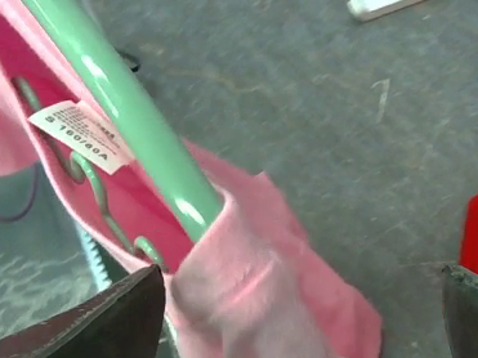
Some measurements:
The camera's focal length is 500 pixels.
Measured from the fingertips, the pink fabric located at [277, 340] is 3 centimetres away.
